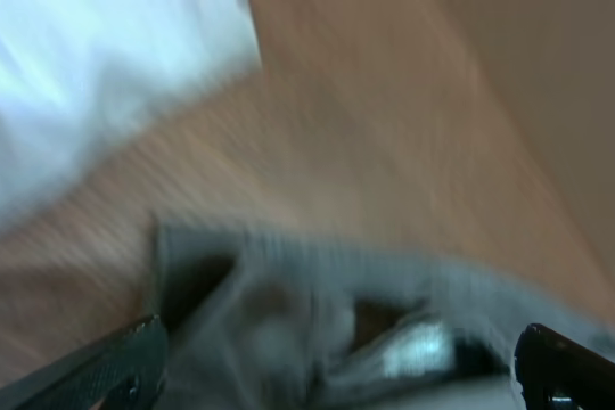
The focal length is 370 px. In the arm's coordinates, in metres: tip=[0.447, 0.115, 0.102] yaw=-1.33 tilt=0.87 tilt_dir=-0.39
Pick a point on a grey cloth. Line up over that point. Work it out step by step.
Grey cloth: pixel (260, 324)
Where the gripper would land: (213, 310)
Error right in the image ≈ 0.025 m
Error up in the image ≈ -0.007 m
Image right, in the arm's axes = (cos(yaw), sin(yaw)) = (cos(-1.33), sin(-1.33)) = (0.238, -0.971)
Image up, in the arm's axes = (-sin(yaw), cos(yaw)) = (0.971, 0.238)
Move = error right × image right + error up × image up = 0.025 × (0.238, -0.971) + (-0.007) × (0.971, 0.238) = (-0.001, -0.026) m
New position = tip + move = (0.447, 0.115) + (-0.001, -0.026) = (0.446, 0.089) m
Length of the move = √((-0.001)² + (-0.026)²) = 0.026 m
Lined up before moving (within 0.02 m)? 0.026 ≥ 0.02, so no
